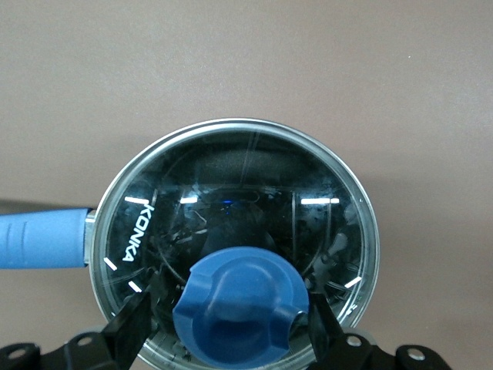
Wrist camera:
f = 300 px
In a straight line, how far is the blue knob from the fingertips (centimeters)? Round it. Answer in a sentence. The gap from the gripper tips to the blue knob is around 3 centimeters.
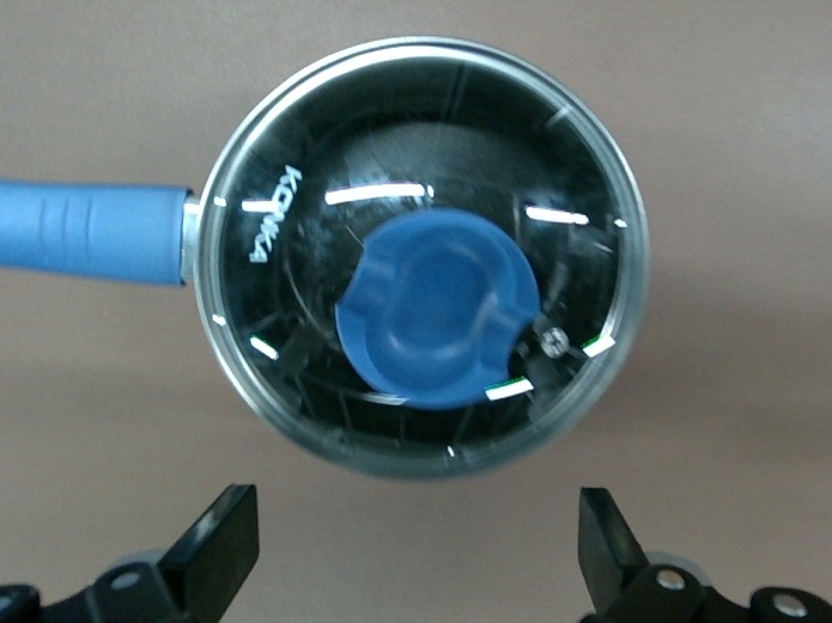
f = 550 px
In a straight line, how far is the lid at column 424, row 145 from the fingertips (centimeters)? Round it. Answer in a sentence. The gap from the gripper tips to the lid at column 424, row 145 is around 12 centimeters.
